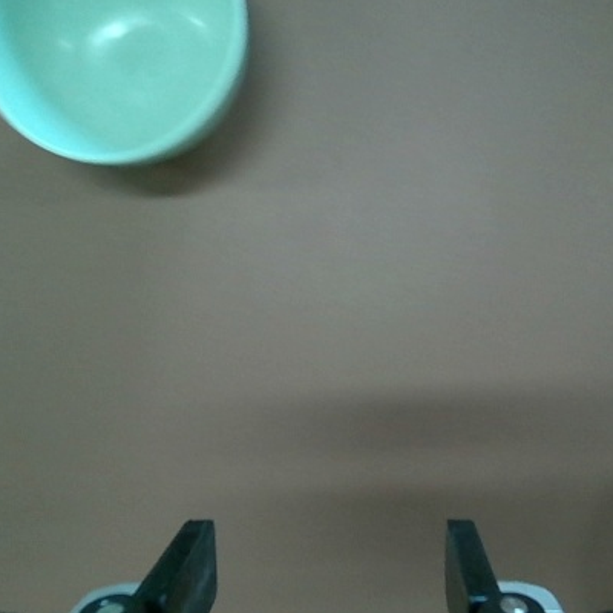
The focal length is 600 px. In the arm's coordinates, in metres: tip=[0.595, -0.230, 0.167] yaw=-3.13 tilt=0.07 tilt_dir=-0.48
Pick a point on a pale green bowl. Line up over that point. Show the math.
Pale green bowl: pixel (106, 48)
Where the gripper would land: (367, 413)
Gap right in the picture: about -0.142 m
Gap up in the picture: about 0.208 m
Picture right, in the arm's axes = (cos(yaw), sin(yaw)) = (cos(-3.13), sin(-3.13)) = (-1.000, -0.012)
Picture up, in the arm's axes = (-sin(yaw), cos(yaw)) = (0.012, -1.000)
Move = gap right * picture right + gap up * picture up = -0.142 * (-1.000, -0.012) + 0.208 * (0.012, -1.000) = (0.144, -0.206) m
New position = tip + move = (0.595, -0.230) + (0.144, -0.206) = (0.739, -0.436) m
Length of the move = sqrt(0.144^2 + (-0.206)^2) = 0.251 m
Lined up already (within 0.02 m)? 0.251 >= 0.02, so no
